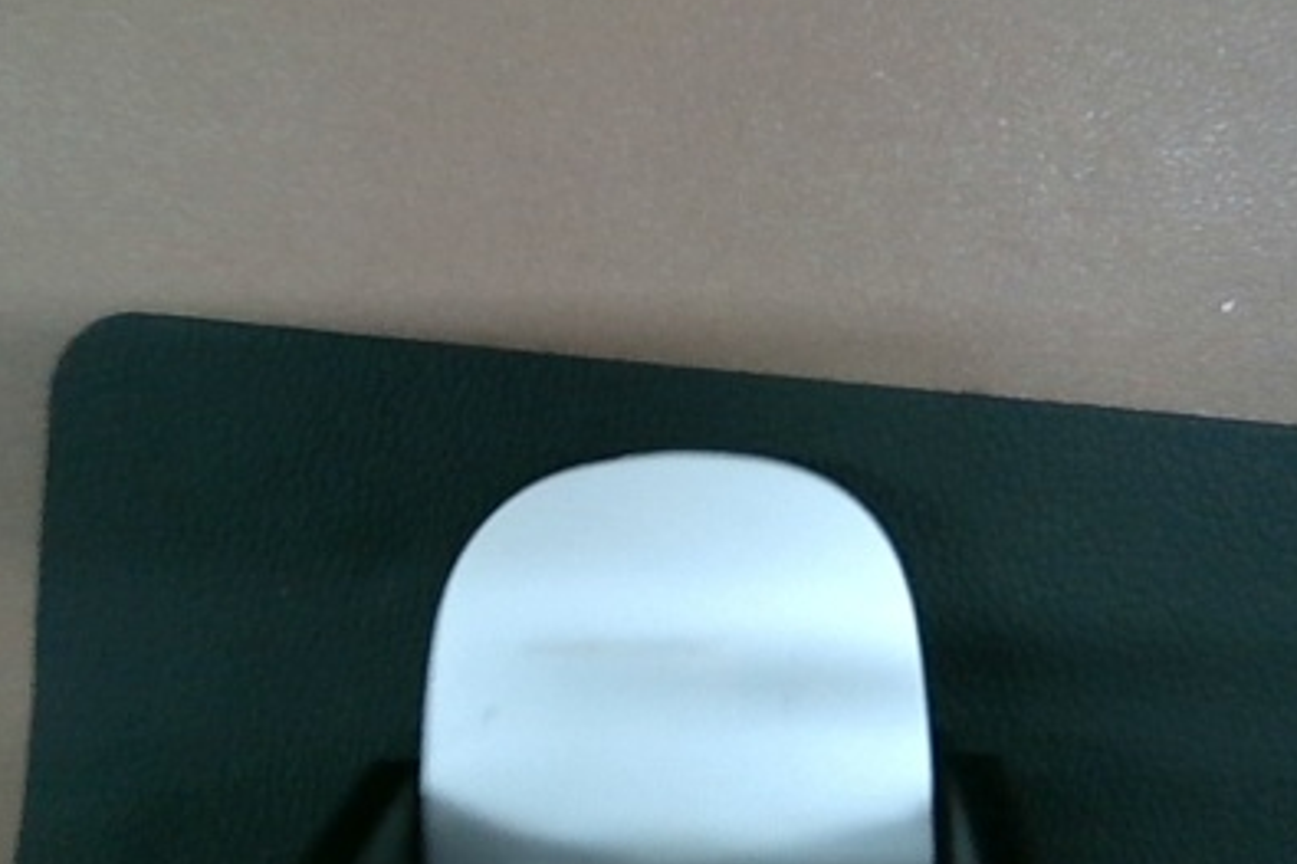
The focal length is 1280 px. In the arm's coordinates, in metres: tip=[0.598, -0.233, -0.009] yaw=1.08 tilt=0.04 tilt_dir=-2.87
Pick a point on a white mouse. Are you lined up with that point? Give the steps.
White mouse: at (681, 642)
Where the gripper would land: (688, 810)
Offset right in the image ≈ 0.002 m
Offset up in the image ≈ 0.028 m
Image right, in the arm's axes = (cos(yaw), sin(yaw)) = (cos(1.08), sin(1.08)) = (0.471, 0.882)
Image up, in the arm's axes = (-sin(yaw), cos(yaw)) = (-0.882, 0.471)
Move = offset right * image right + offset up * image up = 0.002 * (0.471, 0.882) + 0.028 * (-0.882, 0.471) = (-0.024, 0.015) m
Goal = tip + move = (0.598, -0.233) + (-0.024, 0.015) = (0.574, -0.218) m
Length of the move = sqrt((-0.024)^2 + 0.015^2) = 0.028 m
Lined up (within 0.02 m)? 0.028 >= 0.02, so no
